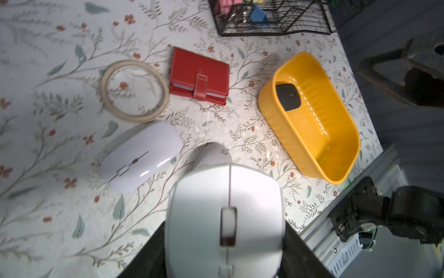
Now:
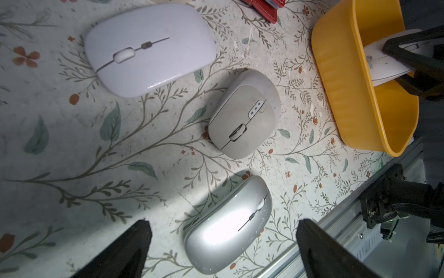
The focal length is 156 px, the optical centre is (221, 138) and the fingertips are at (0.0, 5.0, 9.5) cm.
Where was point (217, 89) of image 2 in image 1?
[187, 164]
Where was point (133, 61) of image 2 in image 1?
[128, 172]
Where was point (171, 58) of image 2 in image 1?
[151, 162]
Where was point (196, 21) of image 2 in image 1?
[166, 131]
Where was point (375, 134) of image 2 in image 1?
[316, 170]
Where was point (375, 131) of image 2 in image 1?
[315, 169]
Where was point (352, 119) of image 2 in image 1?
[300, 158]
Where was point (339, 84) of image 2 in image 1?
[284, 135]
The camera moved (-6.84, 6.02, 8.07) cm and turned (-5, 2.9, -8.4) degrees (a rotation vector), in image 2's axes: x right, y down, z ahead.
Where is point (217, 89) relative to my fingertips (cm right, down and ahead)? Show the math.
Same point in image 1: (187, 164)
Lens distortion: small, but non-square pixels can throw off triangulation
Estimated depth ≈ 17.6 cm
Right of the camera ≈ -0.5 cm
Down from the camera ≈ -5.1 cm
From the fingertips = (right, down, depth) - fingertips = (-0.5, -5.1, 17.6) - (0.0, 5.0, 9.5) = (-0.5, -10.1, 8.1) cm
Is that point where the fingertips would close? no
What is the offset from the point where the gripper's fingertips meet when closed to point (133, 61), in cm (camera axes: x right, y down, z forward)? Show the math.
Same point in image 1: (128, 172)
Lens distortion: small, but non-square pixels can throw off triangulation
Estimated depth ≈ 12.0 cm
Right of the camera ≈ -6.8 cm
Down from the camera ≈ -5.5 cm
From the fingertips = (right, down, depth) - fingertips = (-6.8, -5.5, 12.0) - (0.0, 5.0, 9.5) = (-6.8, -10.5, 2.5) cm
Is that point where the fingertips would close? no
